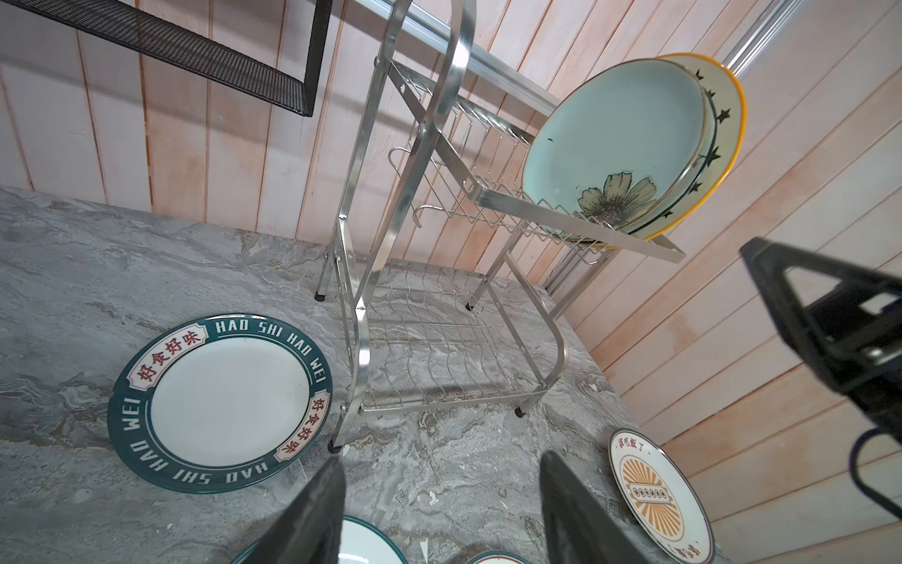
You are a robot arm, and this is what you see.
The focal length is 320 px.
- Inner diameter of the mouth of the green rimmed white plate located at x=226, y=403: 18 centimeters
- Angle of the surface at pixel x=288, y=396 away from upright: 80°
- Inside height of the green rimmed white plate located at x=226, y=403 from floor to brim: 2 centimeters
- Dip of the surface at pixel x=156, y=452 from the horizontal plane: 33°
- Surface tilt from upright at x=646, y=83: 4°
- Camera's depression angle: 33°
